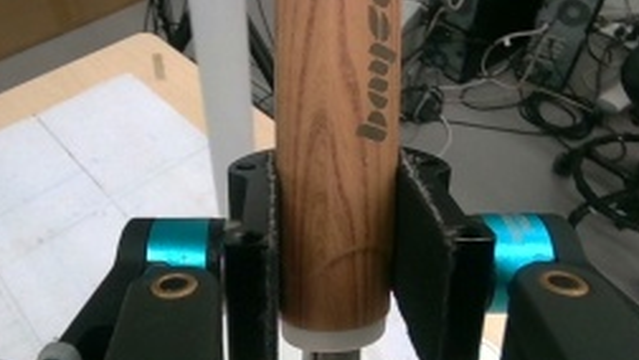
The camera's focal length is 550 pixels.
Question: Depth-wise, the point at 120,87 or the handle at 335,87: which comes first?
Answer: the handle at 335,87

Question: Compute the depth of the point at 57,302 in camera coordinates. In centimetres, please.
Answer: 46.9 cm

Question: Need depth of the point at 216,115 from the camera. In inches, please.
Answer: 7.9 in

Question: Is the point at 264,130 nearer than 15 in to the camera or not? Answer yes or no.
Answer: no

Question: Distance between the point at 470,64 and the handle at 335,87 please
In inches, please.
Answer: 68.4 in

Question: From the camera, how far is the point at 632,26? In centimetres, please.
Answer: 193.7 cm

